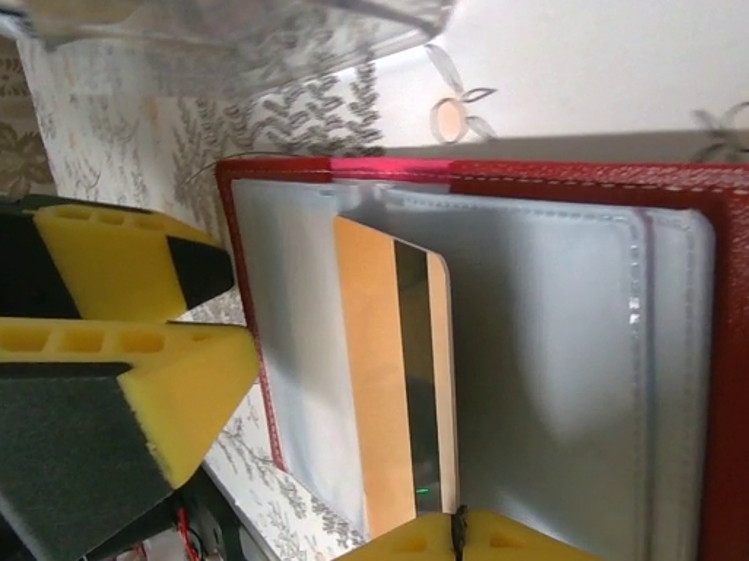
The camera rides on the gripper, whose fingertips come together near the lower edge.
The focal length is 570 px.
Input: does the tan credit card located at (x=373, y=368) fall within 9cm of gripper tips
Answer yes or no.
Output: yes
